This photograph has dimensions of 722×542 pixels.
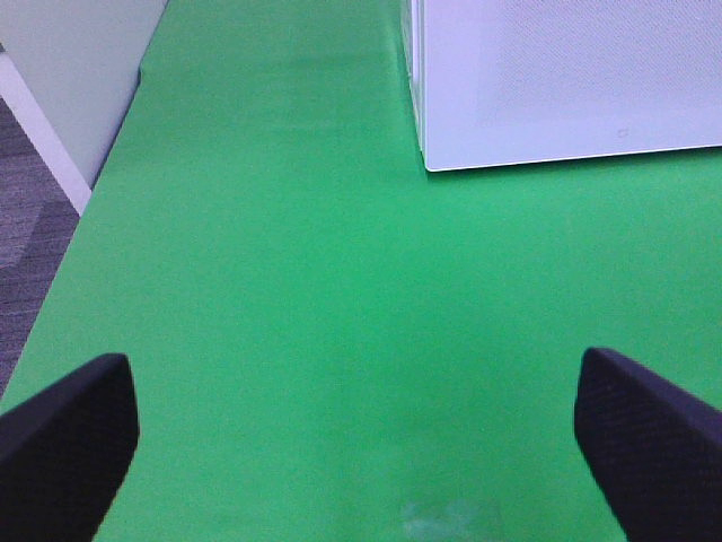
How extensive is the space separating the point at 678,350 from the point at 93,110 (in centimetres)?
60.1

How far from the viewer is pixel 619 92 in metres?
0.480

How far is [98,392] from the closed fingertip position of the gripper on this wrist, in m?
0.051

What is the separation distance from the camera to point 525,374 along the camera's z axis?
39.9cm

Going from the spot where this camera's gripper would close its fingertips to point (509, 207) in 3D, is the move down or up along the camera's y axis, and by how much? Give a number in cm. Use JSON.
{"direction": "up", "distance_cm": 6.7}

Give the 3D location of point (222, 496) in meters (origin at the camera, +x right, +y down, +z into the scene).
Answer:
(-0.088, 0.162, 0.364)

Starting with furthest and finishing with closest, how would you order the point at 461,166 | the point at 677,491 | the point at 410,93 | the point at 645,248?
the point at 410,93 → the point at 461,166 → the point at 645,248 → the point at 677,491

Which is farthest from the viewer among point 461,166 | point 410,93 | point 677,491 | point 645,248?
point 410,93

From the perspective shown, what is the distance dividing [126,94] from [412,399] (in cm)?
53.4

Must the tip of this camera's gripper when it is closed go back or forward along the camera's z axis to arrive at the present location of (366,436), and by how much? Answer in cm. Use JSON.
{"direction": "forward", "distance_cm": 26.0}

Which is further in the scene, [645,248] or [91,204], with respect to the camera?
[91,204]

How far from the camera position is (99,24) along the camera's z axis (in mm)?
642

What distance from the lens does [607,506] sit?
0.337m

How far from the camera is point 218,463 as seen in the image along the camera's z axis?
379 mm

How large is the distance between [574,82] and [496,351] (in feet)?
0.777

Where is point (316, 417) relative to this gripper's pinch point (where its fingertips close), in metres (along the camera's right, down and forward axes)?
(-0.030, 0.089, 0.273)

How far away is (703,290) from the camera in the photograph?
43.1 centimetres

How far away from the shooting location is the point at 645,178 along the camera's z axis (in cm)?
51.6

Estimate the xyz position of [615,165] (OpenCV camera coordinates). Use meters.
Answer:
(0.243, -0.077, 0.531)

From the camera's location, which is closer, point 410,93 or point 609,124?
point 609,124

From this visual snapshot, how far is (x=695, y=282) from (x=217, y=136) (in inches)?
19.13

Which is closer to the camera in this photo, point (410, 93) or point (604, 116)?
point (604, 116)

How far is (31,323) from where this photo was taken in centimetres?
137.1

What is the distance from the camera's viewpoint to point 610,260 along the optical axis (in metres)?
0.459

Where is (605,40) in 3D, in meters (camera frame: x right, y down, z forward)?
(0.195, -0.164, 0.446)

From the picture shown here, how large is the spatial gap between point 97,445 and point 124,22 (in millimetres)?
726

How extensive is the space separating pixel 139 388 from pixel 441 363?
228 mm
